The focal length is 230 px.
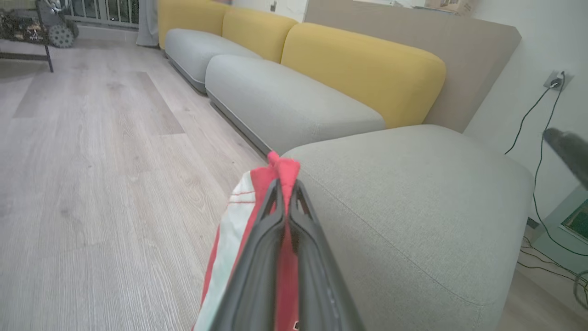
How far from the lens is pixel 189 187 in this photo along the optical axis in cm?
87.9

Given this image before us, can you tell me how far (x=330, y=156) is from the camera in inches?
23.20

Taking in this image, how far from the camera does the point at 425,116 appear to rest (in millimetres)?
1260

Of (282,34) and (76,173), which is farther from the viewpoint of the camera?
(282,34)

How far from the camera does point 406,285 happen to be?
37.5 centimetres

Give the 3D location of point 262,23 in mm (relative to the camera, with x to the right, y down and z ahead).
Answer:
(-262, -1173, 1936)

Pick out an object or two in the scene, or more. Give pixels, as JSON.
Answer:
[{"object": "jersey", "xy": [280, 168]}]

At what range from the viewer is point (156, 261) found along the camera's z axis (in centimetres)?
60.7

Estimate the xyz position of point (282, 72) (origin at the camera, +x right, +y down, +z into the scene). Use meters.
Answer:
(-0.059, -0.523, 1.376)

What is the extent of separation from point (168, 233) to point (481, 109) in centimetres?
166.5

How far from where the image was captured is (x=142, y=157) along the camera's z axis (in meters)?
0.96

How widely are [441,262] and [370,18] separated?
1.63 meters

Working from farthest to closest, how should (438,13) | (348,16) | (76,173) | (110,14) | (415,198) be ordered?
(110,14) → (348,16) → (438,13) → (76,173) → (415,198)

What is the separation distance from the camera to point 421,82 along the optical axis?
109.0cm

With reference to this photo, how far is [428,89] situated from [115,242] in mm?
1439

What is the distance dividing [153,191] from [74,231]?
24.6 cm

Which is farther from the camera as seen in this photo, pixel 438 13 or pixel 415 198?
pixel 438 13

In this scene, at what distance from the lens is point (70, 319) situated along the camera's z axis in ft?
1.48
